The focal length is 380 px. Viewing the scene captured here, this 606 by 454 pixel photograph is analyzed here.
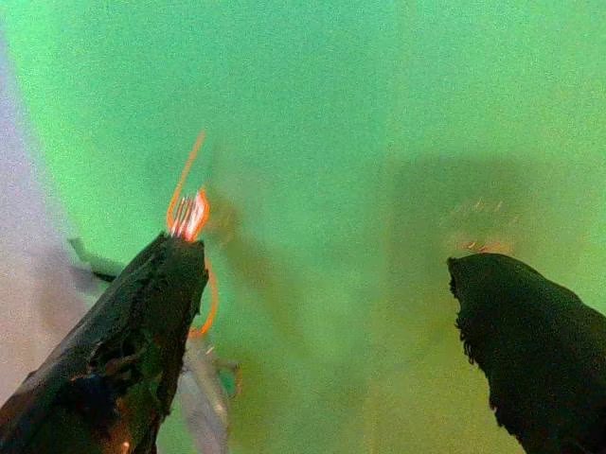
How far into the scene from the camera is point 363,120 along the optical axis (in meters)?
0.12

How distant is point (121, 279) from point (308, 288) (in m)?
0.08

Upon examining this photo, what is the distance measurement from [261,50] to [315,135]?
0.03 m

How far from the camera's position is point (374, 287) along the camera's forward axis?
0.14 m

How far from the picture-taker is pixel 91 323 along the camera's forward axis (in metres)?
0.07

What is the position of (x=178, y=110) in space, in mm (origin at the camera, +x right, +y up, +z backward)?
(-46, 42, -144)

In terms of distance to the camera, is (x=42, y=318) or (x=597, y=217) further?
(x=42, y=318)

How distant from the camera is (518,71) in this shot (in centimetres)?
9.9

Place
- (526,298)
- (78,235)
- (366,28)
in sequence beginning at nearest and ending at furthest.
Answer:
1. (526,298)
2. (366,28)
3. (78,235)

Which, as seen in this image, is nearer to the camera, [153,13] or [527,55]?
[527,55]

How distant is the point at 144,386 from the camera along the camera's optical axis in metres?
0.07

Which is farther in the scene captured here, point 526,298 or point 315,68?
point 315,68

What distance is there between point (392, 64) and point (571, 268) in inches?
3.09

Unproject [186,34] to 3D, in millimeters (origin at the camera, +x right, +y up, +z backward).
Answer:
(-40, 64, -131)

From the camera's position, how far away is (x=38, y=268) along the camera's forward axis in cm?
25.4

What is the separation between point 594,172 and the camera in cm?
10.2

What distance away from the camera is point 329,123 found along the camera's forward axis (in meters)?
0.12

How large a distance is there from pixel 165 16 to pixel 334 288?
113 millimetres

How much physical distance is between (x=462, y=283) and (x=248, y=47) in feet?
0.32

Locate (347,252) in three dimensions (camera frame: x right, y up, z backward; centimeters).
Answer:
(1.6, -1.1, -13.7)

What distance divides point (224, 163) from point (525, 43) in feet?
0.33

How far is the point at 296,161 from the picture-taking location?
132 mm

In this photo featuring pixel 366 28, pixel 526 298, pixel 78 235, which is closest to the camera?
pixel 526 298
